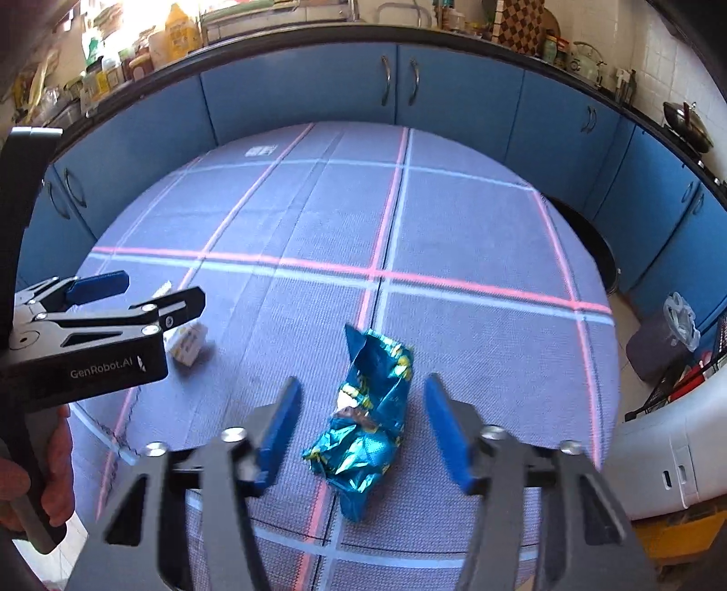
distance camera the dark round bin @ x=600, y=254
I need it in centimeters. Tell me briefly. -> The dark round bin @ x=600, y=254 has a depth from the camera of 34 centimetres.
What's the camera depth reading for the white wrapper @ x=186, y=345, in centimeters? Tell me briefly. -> The white wrapper @ x=186, y=345 appears at a camera distance of 15 centimetres.
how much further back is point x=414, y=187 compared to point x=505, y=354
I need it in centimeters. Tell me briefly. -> Behind point x=505, y=354, at a greater camera distance, sits point x=414, y=187, by 10 centimetres.
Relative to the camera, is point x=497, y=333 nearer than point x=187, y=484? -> Nope
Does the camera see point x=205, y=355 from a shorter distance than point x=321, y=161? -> Yep
